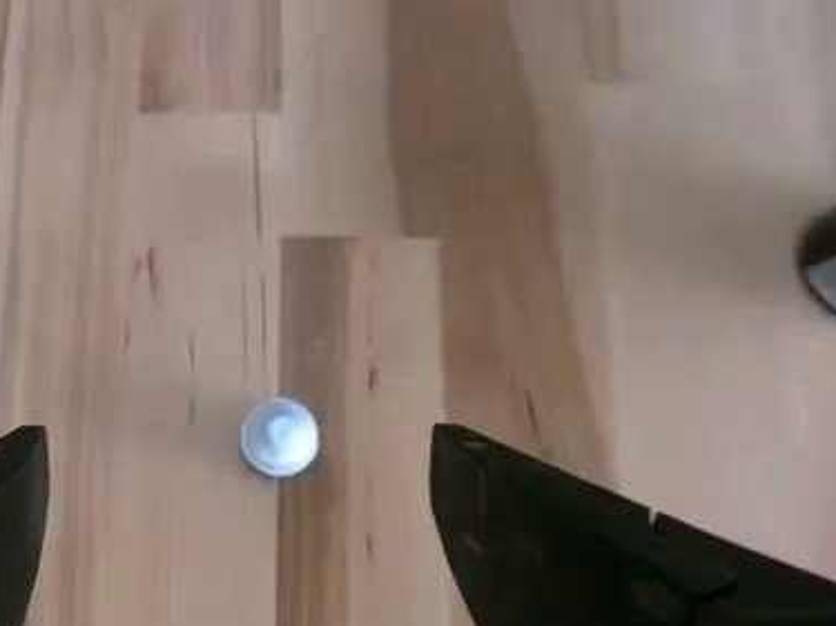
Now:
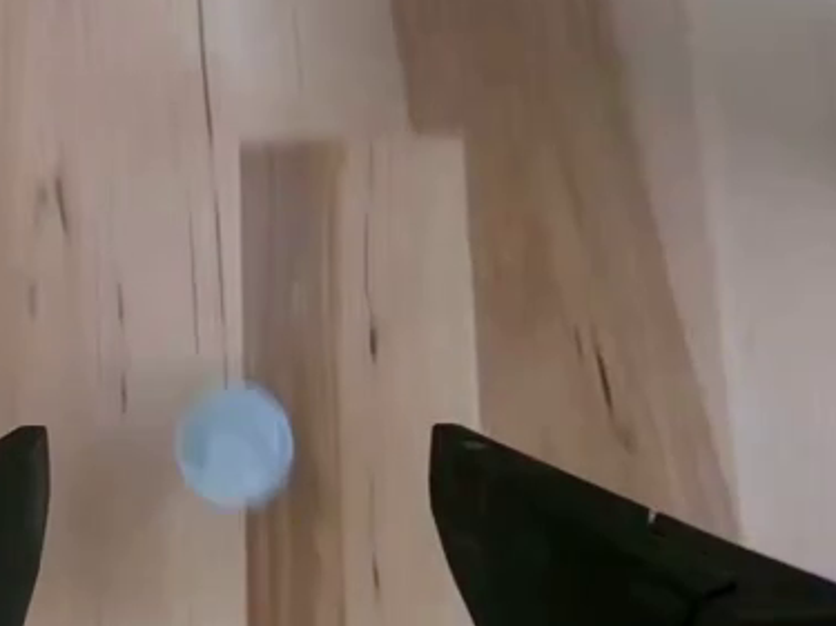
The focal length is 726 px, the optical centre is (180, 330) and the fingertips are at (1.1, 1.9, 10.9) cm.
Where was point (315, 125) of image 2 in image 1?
[334, 226]
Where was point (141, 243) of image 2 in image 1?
[208, 303]
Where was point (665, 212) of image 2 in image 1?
[577, 300]
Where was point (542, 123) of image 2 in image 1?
[494, 234]
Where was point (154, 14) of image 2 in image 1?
[221, 141]
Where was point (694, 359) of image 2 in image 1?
[592, 399]
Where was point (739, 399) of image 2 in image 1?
[623, 429]
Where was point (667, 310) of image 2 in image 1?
[576, 366]
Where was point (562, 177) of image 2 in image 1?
[507, 272]
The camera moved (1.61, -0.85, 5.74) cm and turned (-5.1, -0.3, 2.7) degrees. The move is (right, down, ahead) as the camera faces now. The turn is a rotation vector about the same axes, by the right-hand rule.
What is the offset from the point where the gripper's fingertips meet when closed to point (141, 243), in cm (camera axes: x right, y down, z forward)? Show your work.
In image 1: (208, 303)
Lens distortion: small
Corrected for the turn = (208, 303) rotated by (5.1, 0.3, -2.7) degrees = (209, 237)
Shift in x = 209 - 141 = 68 px
Pixels from centre = 209 - 180 = 29 px
Depth = (focal length * move right - pixels from centre * move ahead) / shift = (726 * 1.61 - 29 * 5.74) / 68 = (1168.86 - 166.46) / 68 = 1002.4 / 68 = 14.7 cm
Right of the camera = (x - centre x) * depth / focal length = (141 - 180) * 14.7 / 726 = -0.8 cm
Down from the camera = (y - centre y) * depth / focal length = (243 - 330) * 14.7 / 726 = -1.8 cm
From the fingertips = (right, down, depth) - fingertips = (-0.8, -1.8, 14.7) - (1.1, 1.9, 10.9) = (-1.9, -3.7, 3.8) cm
Between the fingers? no
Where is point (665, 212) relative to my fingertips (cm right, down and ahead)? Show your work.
In image 1: (577, 300)
Lens distortion: small
Corrected for the turn = (577, 300) rotated by (5.1, 0.3, -2.7) degrees = (582, 216)
Shift in x = 582 - 665 = -83 px
Pixels from centre = 582 - 180 = 402 px
Depth = (focal length * move right - pixels from centre * move ahead) / shift = (726 * 1.61 - 402 * 5.74) / (-83) = (1168.86 - 2307.48) / (-83) = -1138.62 / (-83) = 13.7 cm
Right of the camera: about 9.3 cm
Down from the camera: about -2.2 cm
From the fingertips = (right, down, depth) - fingertips = (9.3, -2.2, 13.7) - (1.1, 1.9, 10.9) = (8.2, -4.1, 2.8) cm
Between the fingers? no
